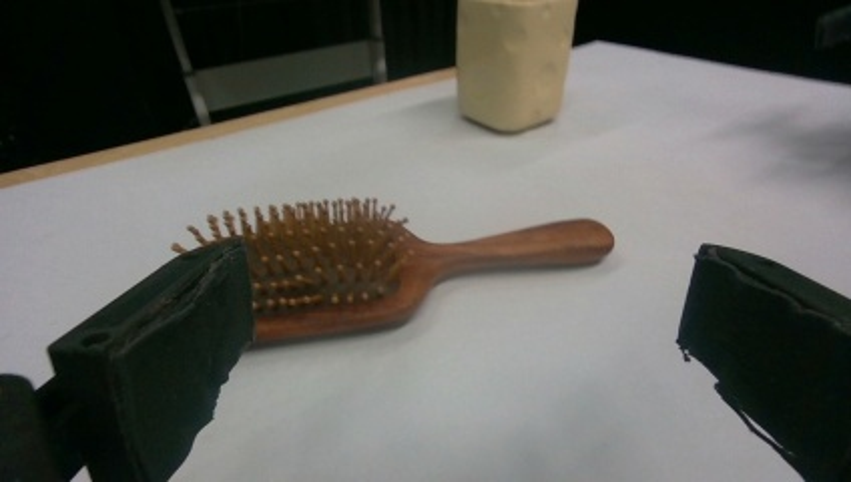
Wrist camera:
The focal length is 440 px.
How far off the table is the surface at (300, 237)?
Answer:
Approximately 3.9 centimetres.
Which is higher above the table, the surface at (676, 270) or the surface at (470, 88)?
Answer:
The surface at (470, 88).
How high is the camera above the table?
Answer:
Approximately 16.2 centimetres.
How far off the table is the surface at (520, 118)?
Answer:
Approximately 1.7 centimetres.
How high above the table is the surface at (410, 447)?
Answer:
Approximately 0.0 centimetres.
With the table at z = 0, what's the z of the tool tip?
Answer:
Approximately 8.8 centimetres.
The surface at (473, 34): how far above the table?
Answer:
Approximately 8.3 centimetres.
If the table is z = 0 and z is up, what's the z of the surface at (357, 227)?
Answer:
Approximately 3.8 centimetres.
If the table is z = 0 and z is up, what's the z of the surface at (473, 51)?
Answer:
Approximately 6.9 centimetres.
